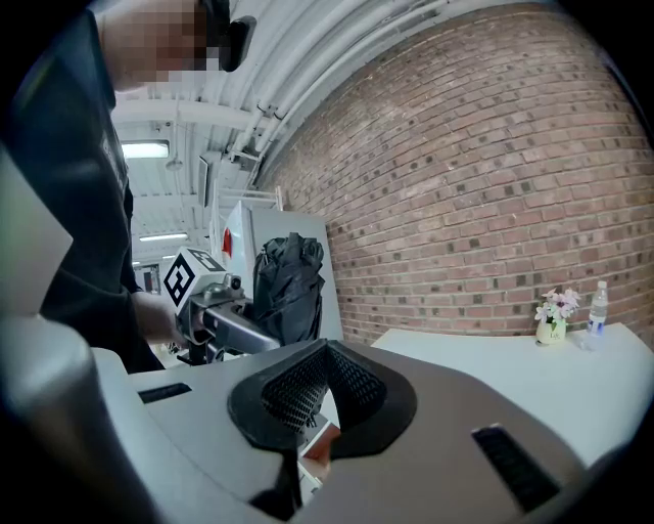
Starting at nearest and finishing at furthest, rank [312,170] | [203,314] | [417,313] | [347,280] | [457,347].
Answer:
[203,314] → [457,347] → [417,313] → [347,280] → [312,170]

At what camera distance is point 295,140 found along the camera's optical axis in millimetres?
1283

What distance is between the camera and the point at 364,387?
0.215 feet

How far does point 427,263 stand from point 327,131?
115.7 centimetres

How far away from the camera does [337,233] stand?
1.01 metres

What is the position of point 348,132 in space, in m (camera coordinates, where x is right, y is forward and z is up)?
(0.131, 0.847, 0.859)

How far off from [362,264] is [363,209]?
32.2cm

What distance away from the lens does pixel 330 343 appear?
97mm

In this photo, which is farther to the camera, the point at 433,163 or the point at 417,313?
the point at 417,313

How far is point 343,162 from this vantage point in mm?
909

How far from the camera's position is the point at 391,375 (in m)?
0.06

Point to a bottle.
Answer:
(598, 304)

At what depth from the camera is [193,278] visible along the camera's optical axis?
150 millimetres

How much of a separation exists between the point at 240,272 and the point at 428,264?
2.898ft

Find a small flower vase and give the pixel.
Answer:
(552, 313)

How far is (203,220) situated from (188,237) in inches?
25.65

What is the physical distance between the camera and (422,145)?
56.5 cm

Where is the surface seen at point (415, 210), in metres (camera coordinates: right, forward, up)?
(0.403, 0.651, 0.243)

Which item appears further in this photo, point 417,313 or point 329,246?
point 329,246
